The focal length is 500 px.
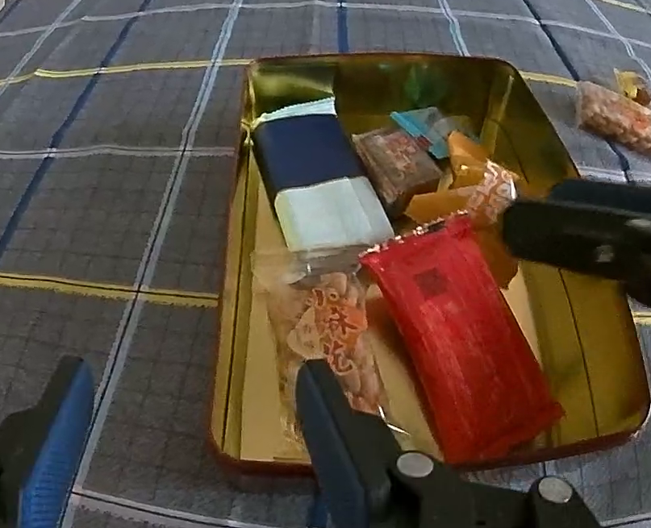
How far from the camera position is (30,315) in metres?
0.239

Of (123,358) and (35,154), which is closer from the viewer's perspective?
(123,358)

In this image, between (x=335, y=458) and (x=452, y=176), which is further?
(x=452, y=176)

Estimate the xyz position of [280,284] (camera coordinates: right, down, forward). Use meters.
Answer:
(-0.021, 0.010, 0.230)

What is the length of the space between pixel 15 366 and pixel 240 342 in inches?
4.83

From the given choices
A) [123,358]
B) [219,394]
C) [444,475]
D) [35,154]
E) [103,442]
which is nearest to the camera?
[444,475]

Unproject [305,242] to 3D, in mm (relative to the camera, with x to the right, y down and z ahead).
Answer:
(-10, -11, 250)

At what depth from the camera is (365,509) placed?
75mm

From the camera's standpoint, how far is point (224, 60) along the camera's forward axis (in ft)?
1.262

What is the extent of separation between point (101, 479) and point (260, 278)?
121 mm

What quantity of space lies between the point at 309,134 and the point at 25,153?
21.8 cm

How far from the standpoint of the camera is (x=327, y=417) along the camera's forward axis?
0.312 feet

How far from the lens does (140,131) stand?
330 millimetres

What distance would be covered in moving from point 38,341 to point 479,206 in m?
0.244

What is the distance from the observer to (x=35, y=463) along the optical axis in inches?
2.74

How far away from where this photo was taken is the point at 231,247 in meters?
0.216

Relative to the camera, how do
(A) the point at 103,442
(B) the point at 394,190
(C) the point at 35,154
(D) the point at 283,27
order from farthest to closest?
(D) the point at 283,27, (C) the point at 35,154, (B) the point at 394,190, (A) the point at 103,442

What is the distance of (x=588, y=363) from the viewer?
0.229 m

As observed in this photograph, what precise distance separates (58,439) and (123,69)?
1.269 feet

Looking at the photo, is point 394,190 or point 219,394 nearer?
point 219,394

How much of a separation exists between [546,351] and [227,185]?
0.689ft

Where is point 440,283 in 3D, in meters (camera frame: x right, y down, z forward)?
(0.055, 0.009, 0.232)

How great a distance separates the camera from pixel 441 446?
20.9cm
